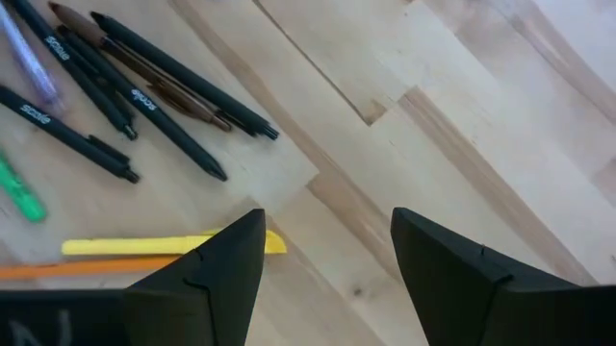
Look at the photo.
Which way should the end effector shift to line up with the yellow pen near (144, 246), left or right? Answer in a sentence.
To center on the yellow pen near (144, 246), the arm must translate left.
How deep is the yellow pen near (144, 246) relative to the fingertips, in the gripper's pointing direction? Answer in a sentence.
The remaining forward travel before the fingers are even with the yellow pen near (144, 246) is 6.9 centimeters.
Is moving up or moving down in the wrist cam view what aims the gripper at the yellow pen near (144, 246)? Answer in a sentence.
To point right at the yellow pen near (144, 246), the image-frame shift for the gripper is down.
